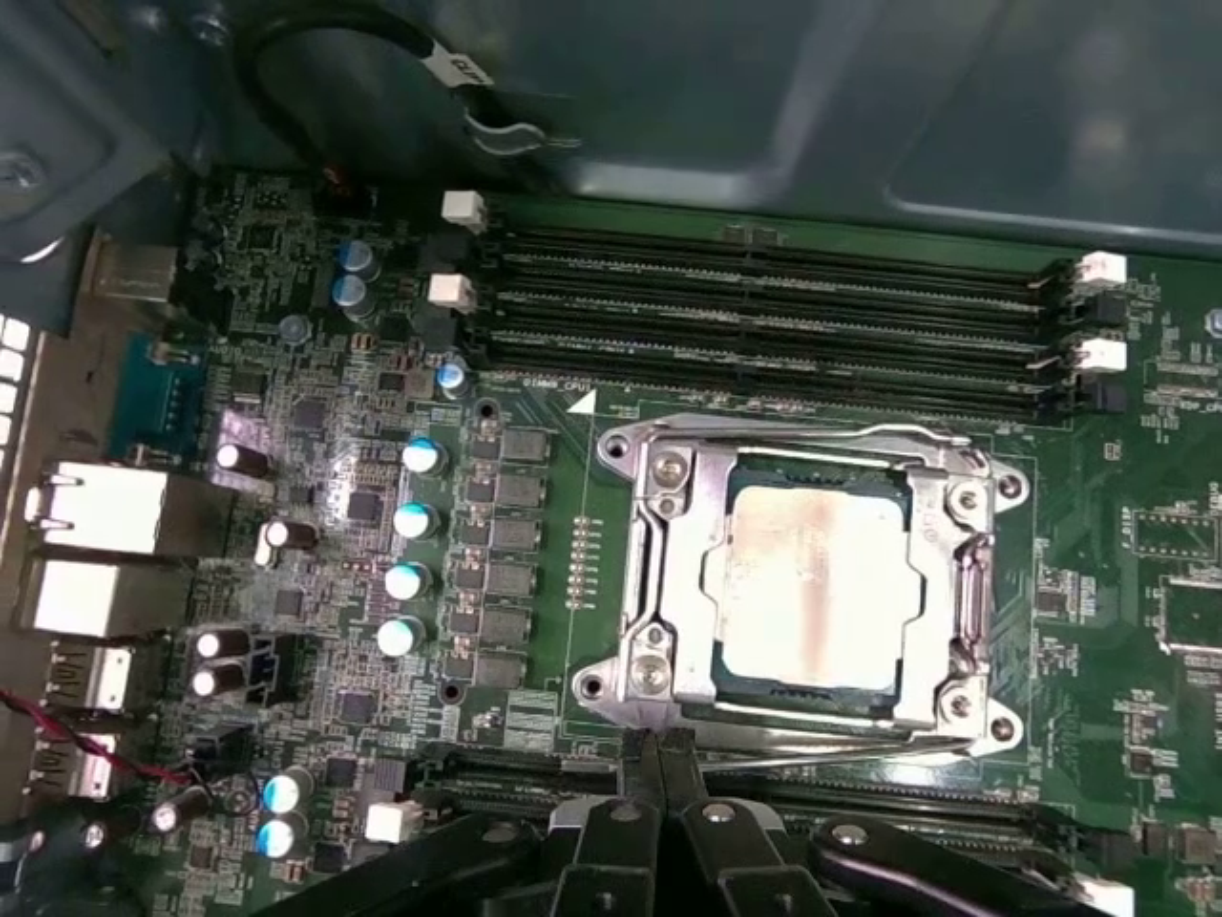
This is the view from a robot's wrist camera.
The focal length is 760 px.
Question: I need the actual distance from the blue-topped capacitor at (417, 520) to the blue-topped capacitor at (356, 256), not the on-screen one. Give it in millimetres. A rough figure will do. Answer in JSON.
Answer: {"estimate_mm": 66}

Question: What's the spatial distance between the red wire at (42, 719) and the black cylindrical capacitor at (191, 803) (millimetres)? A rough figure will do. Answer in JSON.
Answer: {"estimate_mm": 45}

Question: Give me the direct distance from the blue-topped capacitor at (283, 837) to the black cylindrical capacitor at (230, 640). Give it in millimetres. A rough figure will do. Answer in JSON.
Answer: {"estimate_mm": 44}

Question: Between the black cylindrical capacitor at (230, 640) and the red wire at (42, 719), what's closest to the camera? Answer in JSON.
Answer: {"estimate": "red wire"}

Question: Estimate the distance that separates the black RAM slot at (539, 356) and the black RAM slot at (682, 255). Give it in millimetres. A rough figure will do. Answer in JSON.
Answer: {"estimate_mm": 43}

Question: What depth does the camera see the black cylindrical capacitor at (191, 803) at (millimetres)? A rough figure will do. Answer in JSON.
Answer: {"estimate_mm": 166}

